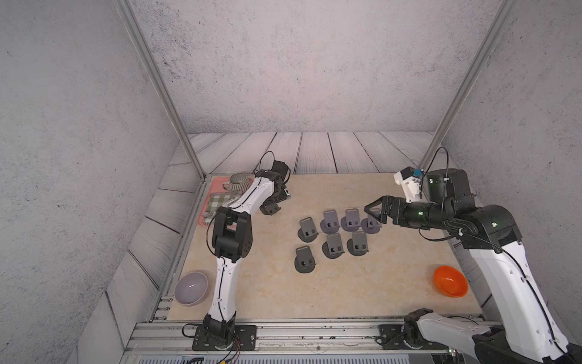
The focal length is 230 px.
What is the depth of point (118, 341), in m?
0.698
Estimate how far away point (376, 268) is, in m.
0.900
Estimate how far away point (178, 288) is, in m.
0.804
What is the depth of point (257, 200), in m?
0.662
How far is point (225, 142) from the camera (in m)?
1.120
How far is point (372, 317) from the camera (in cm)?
81.4
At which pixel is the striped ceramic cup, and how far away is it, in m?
(237, 182), 1.180 m
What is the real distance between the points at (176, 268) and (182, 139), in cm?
57.3
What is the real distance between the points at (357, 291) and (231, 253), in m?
0.509
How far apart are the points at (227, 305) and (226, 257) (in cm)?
14.2
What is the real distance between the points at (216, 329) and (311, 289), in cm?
35.2
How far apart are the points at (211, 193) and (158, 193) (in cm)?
28.1
